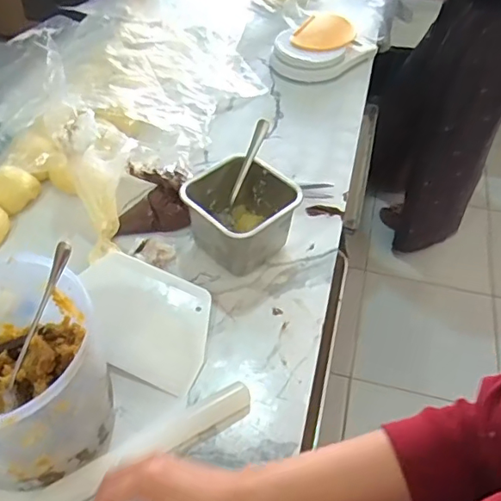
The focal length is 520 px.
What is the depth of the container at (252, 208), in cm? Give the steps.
Edges: (185, 182), (272, 257)
Real size: about 14.3 cm
Size in pixels = sqrt((272 - 185)^2 + (257 - 182)^2) = 115 px
Distance = focal length * real size / size in pixels = 520 * 14.3 / 115 = 64.7 cm
